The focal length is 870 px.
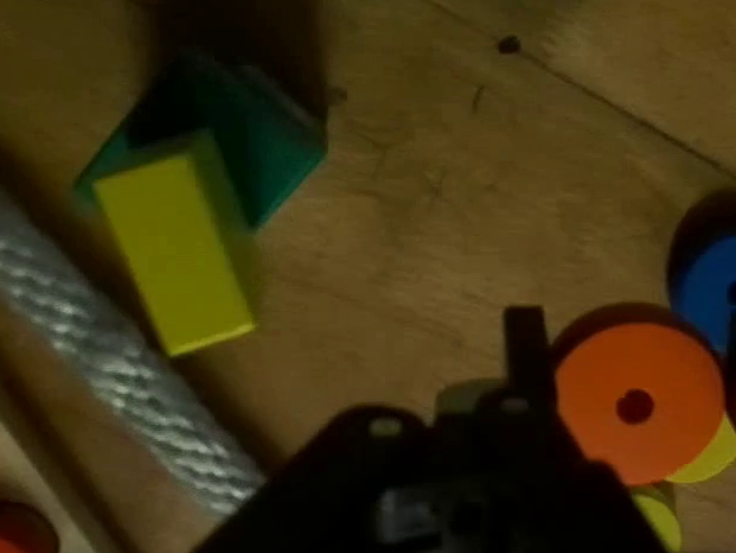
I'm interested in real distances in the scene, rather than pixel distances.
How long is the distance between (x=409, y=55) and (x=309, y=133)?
43 millimetres

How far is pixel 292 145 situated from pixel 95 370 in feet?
0.29

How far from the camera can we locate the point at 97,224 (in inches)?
9.22

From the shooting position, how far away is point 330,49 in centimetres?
22.3

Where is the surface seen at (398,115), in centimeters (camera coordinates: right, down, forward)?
(0.8, -4.2, 22.9)

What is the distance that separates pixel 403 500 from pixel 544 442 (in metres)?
0.02

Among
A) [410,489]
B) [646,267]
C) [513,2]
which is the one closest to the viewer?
[410,489]

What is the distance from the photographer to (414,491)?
11.5 cm

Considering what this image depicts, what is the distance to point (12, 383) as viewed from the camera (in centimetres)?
24.6

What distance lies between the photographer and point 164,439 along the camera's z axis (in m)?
0.24

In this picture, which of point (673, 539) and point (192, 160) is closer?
point (192, 160)

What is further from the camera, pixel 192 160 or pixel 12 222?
pixel 12 222

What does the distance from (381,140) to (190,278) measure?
0.08m

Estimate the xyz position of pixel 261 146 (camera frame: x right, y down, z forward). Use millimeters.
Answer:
(-22, -27, 184)

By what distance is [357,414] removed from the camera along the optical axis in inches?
4.79

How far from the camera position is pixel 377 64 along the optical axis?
0.23m

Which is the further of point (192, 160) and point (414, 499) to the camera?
point (192, 160)

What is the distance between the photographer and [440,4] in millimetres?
220

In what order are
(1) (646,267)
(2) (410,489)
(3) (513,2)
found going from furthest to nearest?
(1) (646,267), (3) (513,2), (2) (410,489)

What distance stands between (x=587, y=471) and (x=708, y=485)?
0.19 metres

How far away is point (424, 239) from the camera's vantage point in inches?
9.42

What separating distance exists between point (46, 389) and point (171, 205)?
4.31 inches

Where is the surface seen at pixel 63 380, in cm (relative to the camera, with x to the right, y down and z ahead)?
(-8.0, 2.8, 24.7)
